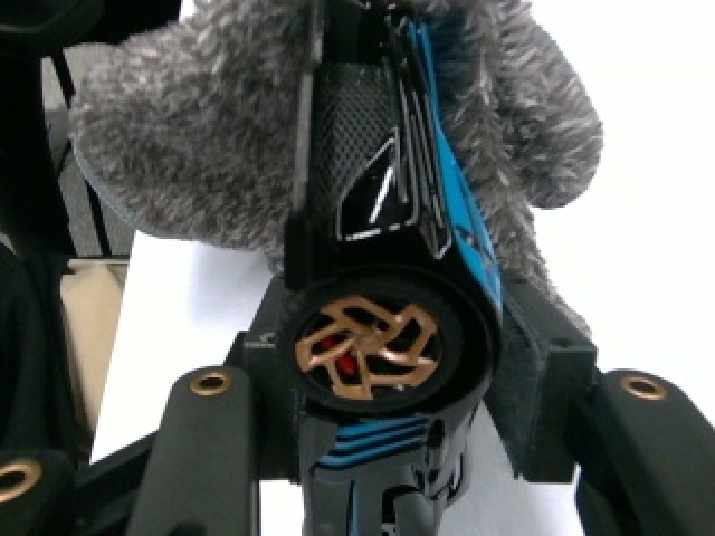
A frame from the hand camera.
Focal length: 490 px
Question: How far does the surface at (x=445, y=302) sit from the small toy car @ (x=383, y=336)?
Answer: 0.4 inches

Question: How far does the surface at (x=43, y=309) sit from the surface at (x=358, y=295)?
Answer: 11.6 inches

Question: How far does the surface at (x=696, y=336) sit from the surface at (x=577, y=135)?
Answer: 5.7 inches

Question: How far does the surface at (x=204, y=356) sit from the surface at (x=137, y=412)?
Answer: 1.2 inches

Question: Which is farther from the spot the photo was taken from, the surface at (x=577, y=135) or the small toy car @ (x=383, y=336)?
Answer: the surface at (x=577, y=135)

